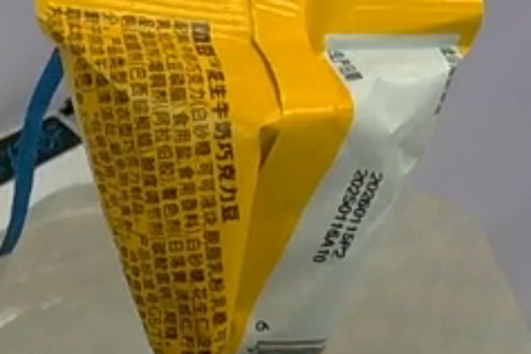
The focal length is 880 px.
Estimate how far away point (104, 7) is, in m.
0.125
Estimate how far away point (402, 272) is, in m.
0.313
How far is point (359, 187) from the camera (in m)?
0.129
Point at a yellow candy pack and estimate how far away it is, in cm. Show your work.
Pixel: (256, 106)
Opposite edges: (108, 216), (439, 104)
Span in the image = √((439 − 108)² + (216 − 104)²) = 349 px
True span ≈ 5.1 cm
Distance = focal length × true span / span in the image = 880 × 5.1 / 349 = 12.9 cm
